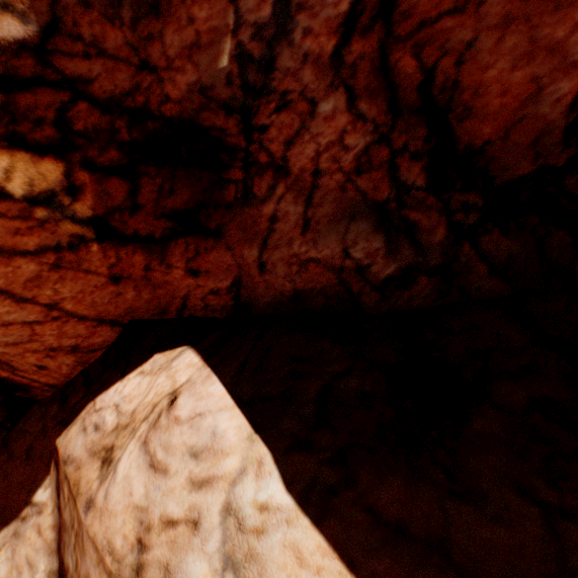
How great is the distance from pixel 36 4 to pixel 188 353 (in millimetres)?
4609

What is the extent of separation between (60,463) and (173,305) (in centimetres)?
288

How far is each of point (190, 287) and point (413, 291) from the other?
3451 mm

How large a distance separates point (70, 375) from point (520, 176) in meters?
7.94

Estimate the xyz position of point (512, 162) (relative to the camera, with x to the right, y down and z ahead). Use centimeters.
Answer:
(303, -171, 441)

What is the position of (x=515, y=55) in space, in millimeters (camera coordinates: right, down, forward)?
(2538, -2611, 3683)

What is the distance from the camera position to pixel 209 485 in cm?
331

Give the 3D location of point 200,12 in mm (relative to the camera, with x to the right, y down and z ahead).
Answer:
(-1048, -3291, 3961)

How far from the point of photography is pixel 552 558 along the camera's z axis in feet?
7.51

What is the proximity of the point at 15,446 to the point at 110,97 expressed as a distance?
6316 millimetres

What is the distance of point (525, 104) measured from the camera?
3.90m

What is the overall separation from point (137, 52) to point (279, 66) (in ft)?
5.83

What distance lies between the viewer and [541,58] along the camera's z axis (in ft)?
12.0

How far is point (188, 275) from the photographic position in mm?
5160

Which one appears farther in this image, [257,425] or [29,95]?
[29,95]

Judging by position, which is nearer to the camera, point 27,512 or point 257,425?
point 257,425

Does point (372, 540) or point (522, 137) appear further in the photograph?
point (522, 137)

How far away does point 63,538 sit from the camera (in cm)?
442

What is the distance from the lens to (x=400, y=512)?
8.69ft

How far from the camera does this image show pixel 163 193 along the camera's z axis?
4997mm

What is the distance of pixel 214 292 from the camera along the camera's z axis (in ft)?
17.4

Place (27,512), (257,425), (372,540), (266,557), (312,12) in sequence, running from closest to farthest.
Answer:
(372,540)
(266,557)
(257,425)
(312,12)
(27,512)

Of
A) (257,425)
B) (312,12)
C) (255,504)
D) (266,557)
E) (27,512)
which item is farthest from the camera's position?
(27,512)
